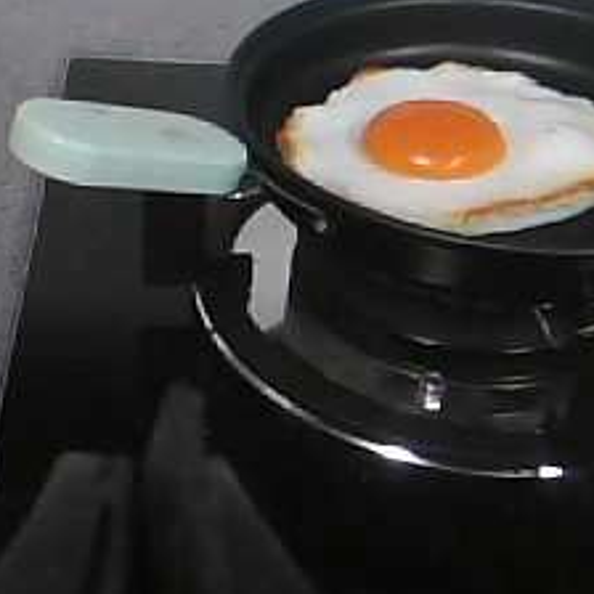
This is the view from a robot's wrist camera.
With a barrier placed midway between the fried egg at (452, 147) and the pale green handle at (80, 141), which side of it in the image, right or left, would the arm reach to grab the pale green handle at (80, 141)?
left
If the camera pans left, will the pale green handle at (80, 141) drift toward the middle of the frame?
yes
